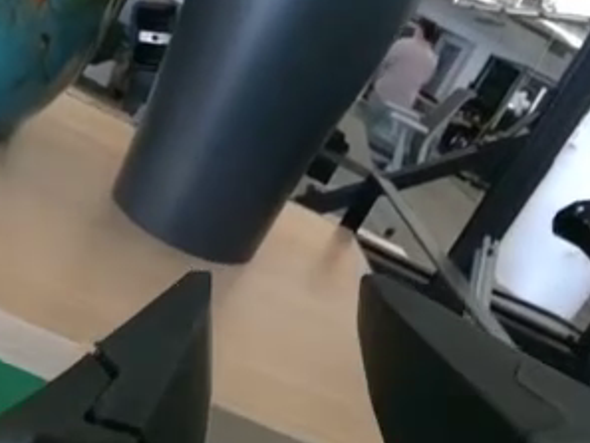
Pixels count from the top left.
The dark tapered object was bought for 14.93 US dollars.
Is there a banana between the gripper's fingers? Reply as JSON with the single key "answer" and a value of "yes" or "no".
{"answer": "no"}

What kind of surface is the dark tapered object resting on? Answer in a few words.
A light wood-coloured tabletop

I'm wondering how far the surface at (66,336) is from the black cup @ (275,44).
10.9 cm or so.

how far away is the surface at (293,62) from the surface at (191,314)
Somewhere around 13.6 cm.

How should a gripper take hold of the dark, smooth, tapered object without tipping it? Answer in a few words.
Grip both sides gently and evenly

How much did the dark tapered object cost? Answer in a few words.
14.93 US dollars

